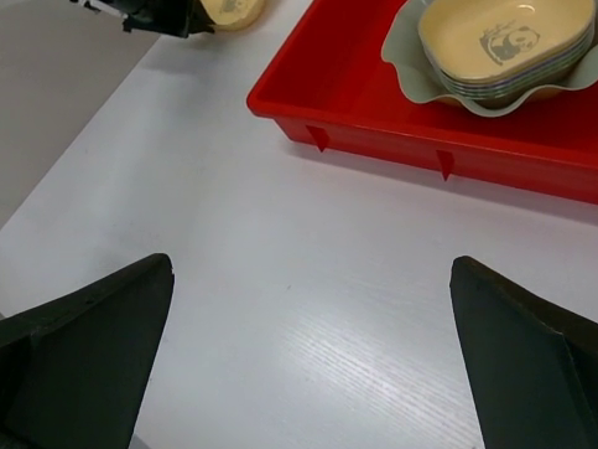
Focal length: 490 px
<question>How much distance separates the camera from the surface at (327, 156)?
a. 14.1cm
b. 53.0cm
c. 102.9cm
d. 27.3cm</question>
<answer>b. 53.0cm</answer>
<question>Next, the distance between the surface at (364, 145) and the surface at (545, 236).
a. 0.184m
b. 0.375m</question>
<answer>a. 0.184m</answer>
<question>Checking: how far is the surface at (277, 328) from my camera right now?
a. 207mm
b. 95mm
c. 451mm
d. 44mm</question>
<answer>c. 451mm</answer>
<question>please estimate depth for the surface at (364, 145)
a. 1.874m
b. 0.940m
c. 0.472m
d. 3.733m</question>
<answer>c. 0.472m</answer>
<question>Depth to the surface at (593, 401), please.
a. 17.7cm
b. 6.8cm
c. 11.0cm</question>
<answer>b. 6.8cm</answer>
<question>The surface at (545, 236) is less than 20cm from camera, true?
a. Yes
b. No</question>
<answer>b. No</answer>
